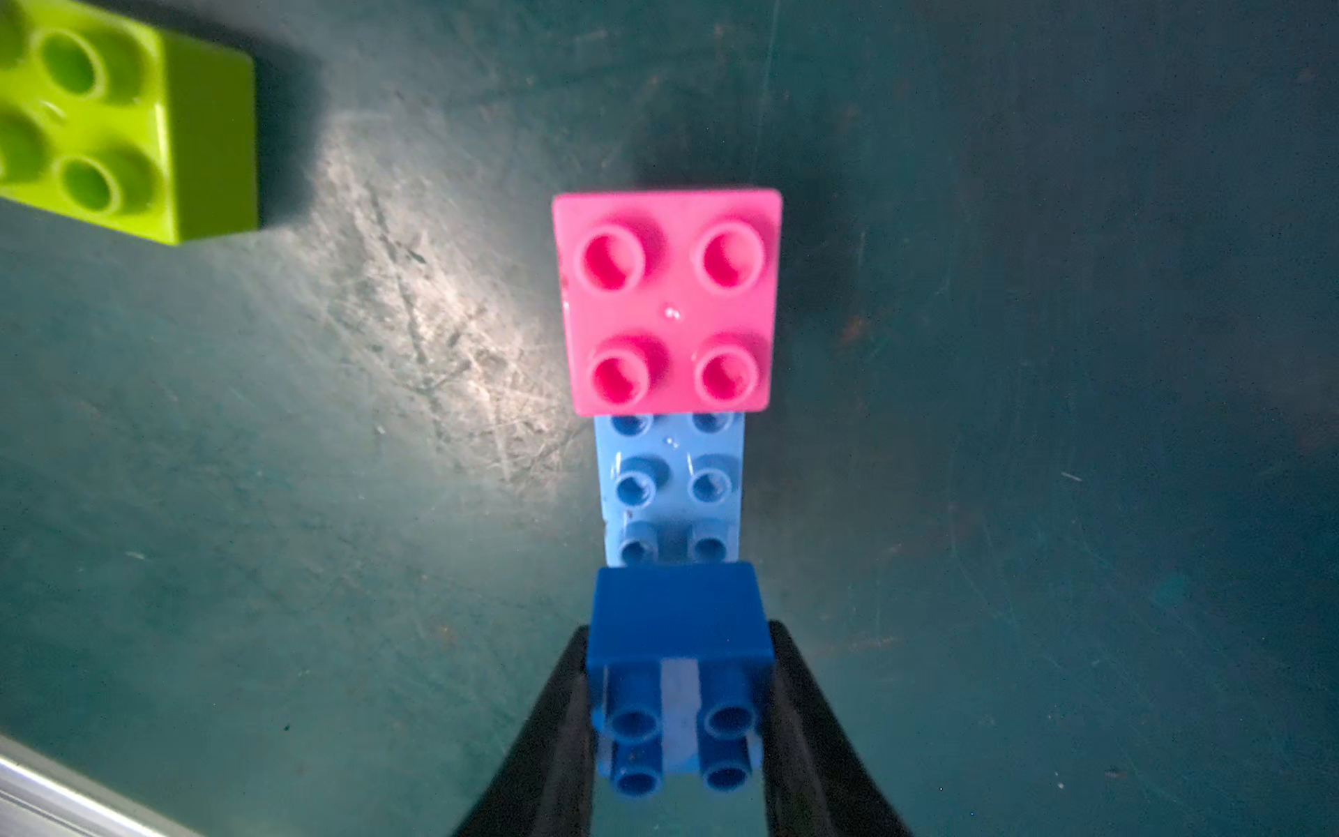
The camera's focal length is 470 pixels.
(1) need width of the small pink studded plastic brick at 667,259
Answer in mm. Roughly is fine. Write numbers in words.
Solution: Thirty-one millimetres
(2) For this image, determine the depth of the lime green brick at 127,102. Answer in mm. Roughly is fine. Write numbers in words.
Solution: Seventy-four millimetres
